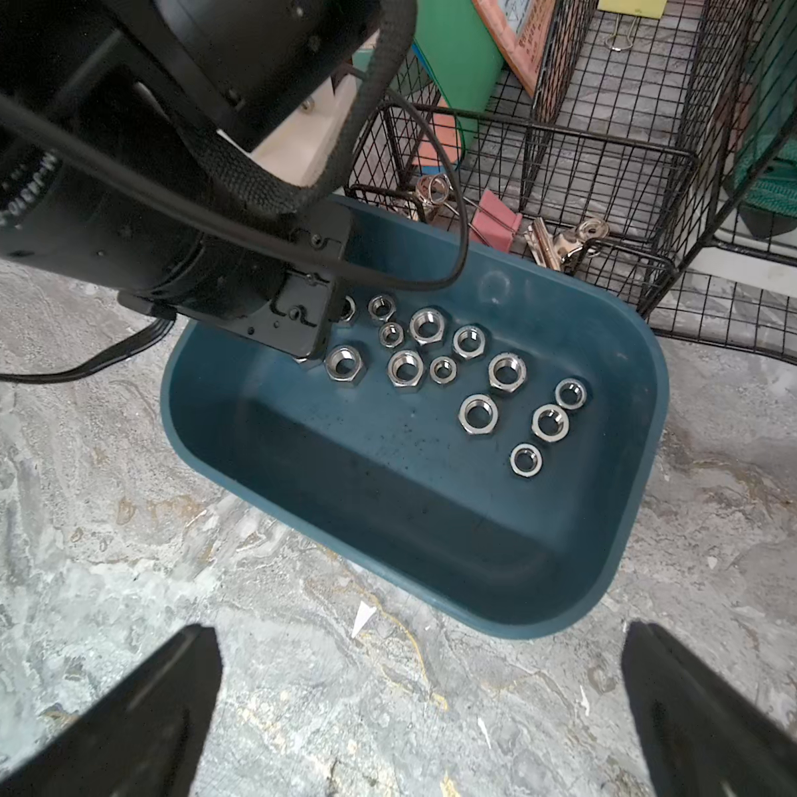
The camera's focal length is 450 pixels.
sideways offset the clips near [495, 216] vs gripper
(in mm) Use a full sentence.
The left/right displacement of the clips near [495, 216] relative to the tool tip is 44 mm right.

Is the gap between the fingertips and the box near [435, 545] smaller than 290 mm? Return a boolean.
true

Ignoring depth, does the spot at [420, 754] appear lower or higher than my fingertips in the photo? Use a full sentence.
The spot at [420, 754] is lower in the photo.

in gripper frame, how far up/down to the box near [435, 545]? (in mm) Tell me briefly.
It's 103 mm down.

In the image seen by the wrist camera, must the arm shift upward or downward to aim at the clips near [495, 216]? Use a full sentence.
In image space, the end effector points at the clips near [495, 216] after moving up.

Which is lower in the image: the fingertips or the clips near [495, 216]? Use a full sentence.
The fingertips are lower in the image.

